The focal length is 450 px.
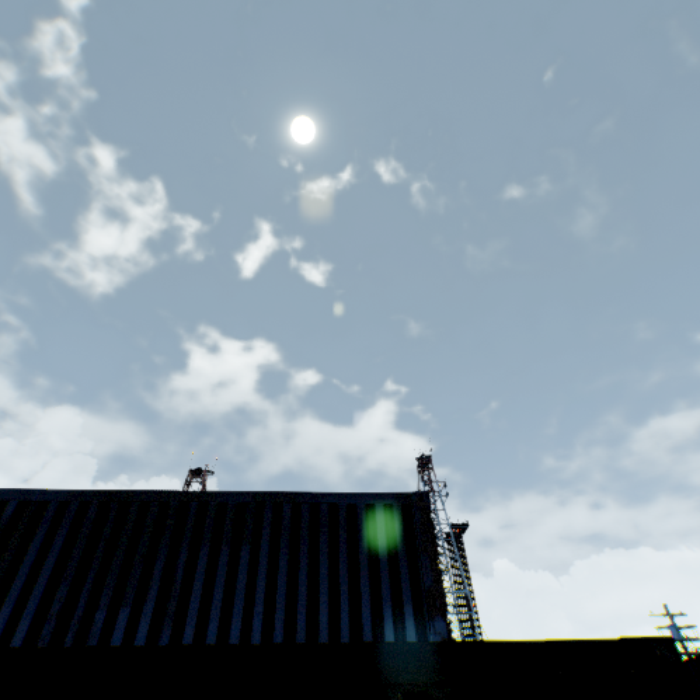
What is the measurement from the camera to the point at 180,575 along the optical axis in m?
6.27

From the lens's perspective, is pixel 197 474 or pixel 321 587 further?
pixel 197 474

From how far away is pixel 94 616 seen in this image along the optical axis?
5841 mm

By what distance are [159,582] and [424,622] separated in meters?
3.73

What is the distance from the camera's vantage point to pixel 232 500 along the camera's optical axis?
7.11 metres

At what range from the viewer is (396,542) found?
6.88 meters

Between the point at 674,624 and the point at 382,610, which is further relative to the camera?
the point at 674,624

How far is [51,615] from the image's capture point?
581 centimetres

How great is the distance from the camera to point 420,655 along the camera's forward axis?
7.41 ft

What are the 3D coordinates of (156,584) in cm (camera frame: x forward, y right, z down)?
(617, -270, 331)

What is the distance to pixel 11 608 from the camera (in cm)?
583

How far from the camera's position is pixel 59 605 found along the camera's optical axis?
232 inches

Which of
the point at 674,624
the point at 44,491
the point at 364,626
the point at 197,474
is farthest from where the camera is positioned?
the point at 197,474

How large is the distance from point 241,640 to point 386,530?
2.50 metres

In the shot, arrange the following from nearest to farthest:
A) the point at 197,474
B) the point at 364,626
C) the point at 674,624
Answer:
1. the point at 364,626
2. the point at 674,624
3. the point at 197,474

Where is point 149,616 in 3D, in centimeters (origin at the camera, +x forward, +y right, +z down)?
(589, -267, 360)

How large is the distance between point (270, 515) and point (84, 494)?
2926mm

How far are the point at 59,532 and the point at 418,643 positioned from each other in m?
6.42

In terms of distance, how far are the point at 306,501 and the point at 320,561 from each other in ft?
3.16

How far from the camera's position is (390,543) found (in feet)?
22.5

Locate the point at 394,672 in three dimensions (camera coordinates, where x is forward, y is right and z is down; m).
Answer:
(2.20, 0.22, 1.62)

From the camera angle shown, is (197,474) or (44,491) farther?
(197,474)

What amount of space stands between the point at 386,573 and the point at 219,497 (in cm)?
284
